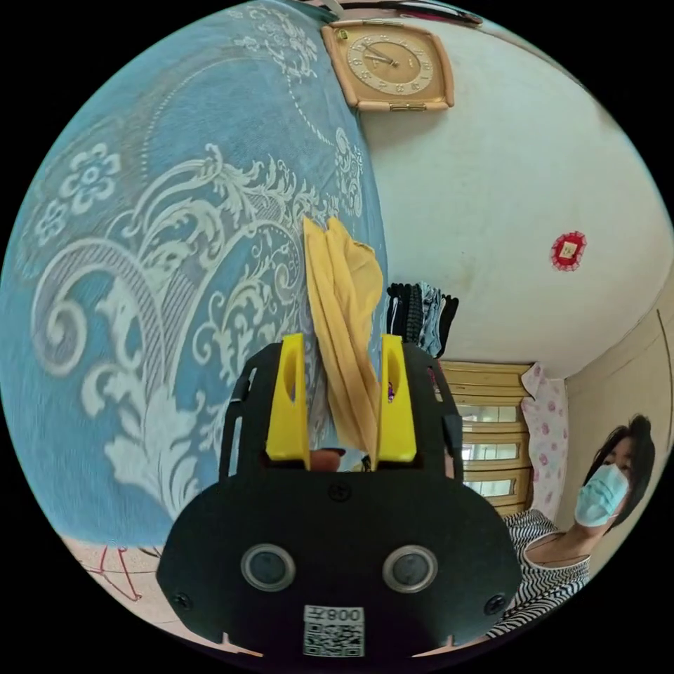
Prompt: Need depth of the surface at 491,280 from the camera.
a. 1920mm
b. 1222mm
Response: b. 1222mm

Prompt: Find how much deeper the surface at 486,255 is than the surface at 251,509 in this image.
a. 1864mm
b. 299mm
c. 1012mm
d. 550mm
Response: c. 1012mm

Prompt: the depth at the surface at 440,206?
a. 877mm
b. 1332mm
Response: a. 877mm

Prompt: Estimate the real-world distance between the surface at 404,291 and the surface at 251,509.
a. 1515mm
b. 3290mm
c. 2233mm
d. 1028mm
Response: a. 1515mm

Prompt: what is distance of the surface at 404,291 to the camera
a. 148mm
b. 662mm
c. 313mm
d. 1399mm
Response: d. 1399mm

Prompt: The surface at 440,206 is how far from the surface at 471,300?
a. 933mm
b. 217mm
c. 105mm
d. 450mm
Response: a. 933mm

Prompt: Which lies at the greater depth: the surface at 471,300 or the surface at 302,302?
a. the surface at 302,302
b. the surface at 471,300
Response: b. the surface at 471,300

